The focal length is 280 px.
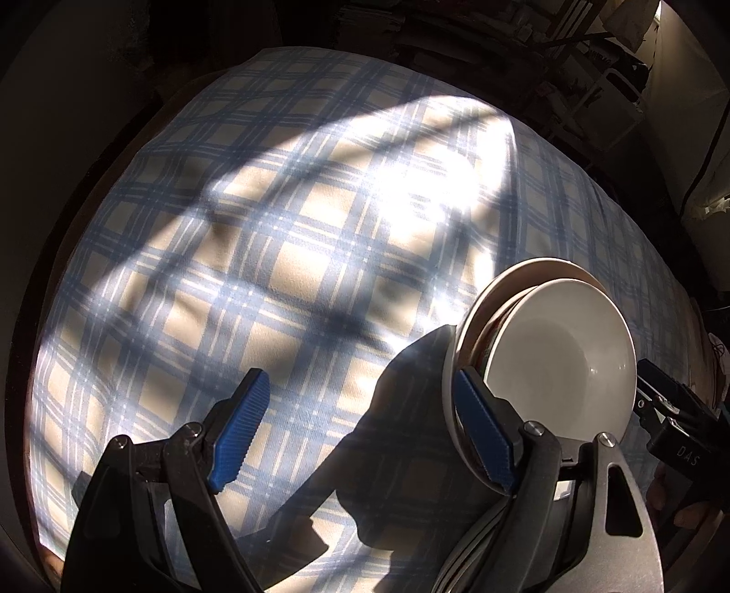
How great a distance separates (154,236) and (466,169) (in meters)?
0.25

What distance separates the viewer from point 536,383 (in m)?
0.13

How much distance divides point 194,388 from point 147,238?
11.5 centimetres

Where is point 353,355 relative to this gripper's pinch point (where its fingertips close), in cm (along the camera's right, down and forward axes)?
(-0.4, -0.3, 2.0)

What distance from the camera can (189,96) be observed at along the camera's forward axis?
24.5 cm

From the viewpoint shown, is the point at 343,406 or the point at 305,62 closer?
the point at 343,406

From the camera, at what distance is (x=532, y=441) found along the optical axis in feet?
0.20

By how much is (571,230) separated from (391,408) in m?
0.24

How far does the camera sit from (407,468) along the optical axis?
0.14 m

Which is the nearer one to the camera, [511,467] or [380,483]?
[511,467]

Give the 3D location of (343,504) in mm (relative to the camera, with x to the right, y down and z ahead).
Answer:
(-10, 117, 127)

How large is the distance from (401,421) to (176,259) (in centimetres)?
17.1

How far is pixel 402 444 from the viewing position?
0.14 meters

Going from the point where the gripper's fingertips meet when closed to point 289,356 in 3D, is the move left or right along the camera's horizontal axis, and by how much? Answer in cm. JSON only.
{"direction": "left", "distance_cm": 3.8}

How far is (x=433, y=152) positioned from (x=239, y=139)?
0.532 feet

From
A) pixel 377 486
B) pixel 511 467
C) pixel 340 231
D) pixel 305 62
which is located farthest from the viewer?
pixel 305 62

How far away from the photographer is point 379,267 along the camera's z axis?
0.17m

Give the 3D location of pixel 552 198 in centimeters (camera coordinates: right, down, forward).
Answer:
(19.7, -10.2, 22.8)

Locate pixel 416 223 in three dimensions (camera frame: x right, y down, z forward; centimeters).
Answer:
(3.7, -5.0, 18.3)

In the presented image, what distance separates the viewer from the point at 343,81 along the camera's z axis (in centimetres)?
22.8

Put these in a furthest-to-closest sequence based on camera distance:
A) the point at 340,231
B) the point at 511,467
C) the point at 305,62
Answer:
the point at 305,62, the point at 340,231, the point at 511,467

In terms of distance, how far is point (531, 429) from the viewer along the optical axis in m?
0.07

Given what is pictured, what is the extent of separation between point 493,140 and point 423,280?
7.71 inches

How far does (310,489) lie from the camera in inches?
5.01

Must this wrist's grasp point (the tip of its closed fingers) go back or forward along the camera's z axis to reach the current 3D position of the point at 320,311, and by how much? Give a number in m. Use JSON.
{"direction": "forward", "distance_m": 0.024}

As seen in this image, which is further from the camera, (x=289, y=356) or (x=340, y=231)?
(x=340, y=231)

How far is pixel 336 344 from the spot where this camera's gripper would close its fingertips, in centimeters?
2.6
